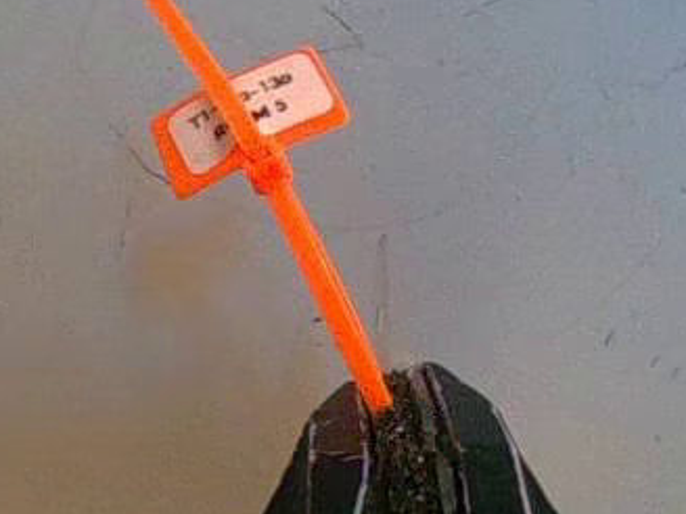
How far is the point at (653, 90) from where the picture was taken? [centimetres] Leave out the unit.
13.9

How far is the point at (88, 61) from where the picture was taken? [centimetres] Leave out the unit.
15.1

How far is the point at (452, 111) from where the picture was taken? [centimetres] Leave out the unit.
14.4

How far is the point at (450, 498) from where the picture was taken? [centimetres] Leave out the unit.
7.7

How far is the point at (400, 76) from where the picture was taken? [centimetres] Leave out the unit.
14.4

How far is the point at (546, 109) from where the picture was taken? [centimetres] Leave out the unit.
14.2

